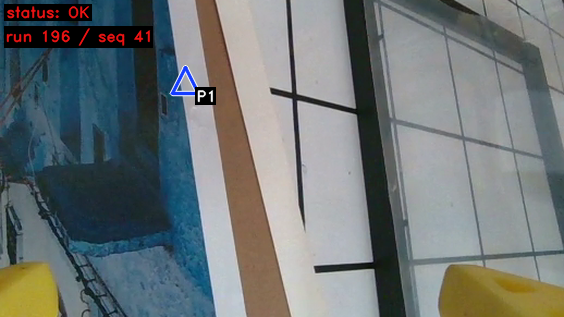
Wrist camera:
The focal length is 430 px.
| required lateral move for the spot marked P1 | left |
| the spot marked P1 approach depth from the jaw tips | 133 mm |
